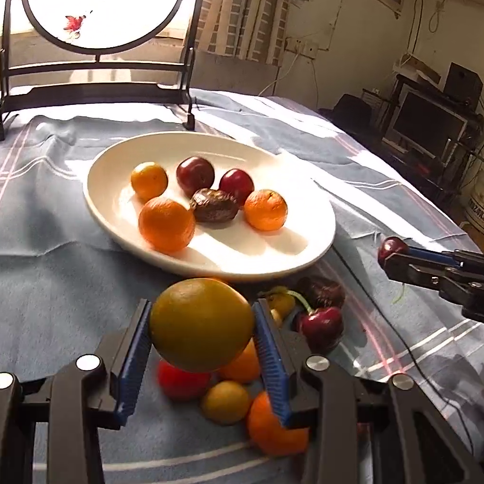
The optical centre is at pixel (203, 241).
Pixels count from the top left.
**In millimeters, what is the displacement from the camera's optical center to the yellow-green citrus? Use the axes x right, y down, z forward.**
(0, 31, 100)

